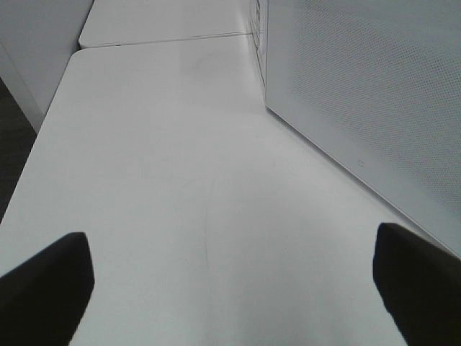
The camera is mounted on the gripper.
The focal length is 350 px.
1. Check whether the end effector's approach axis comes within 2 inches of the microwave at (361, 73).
no
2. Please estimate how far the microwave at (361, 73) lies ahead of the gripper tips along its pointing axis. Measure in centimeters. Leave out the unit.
26.0
